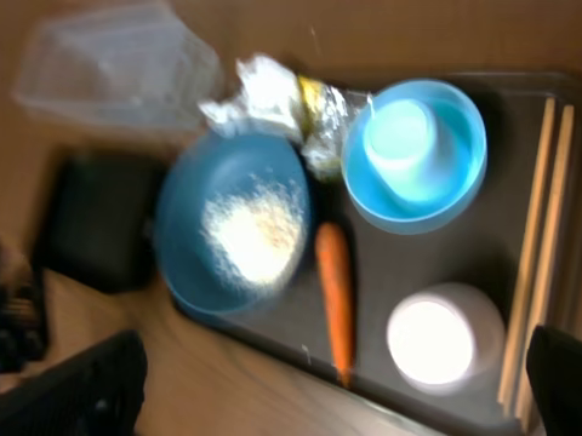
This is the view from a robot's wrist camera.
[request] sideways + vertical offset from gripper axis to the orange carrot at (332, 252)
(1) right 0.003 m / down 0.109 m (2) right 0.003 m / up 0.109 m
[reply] (1) right 0.003 m / down 0.109 m
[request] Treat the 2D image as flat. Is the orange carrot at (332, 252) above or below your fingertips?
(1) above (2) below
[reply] (1) above
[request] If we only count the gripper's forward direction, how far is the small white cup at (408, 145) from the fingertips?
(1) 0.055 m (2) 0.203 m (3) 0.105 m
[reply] (2) 0.203 m
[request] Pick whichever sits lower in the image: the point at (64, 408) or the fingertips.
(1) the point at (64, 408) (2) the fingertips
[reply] (1) the point at (64, 408)
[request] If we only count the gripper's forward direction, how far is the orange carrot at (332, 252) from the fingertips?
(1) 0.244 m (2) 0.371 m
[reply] (1) 0.244 m
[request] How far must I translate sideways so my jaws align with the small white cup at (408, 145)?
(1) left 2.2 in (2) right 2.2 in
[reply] (2) right 2.2 in
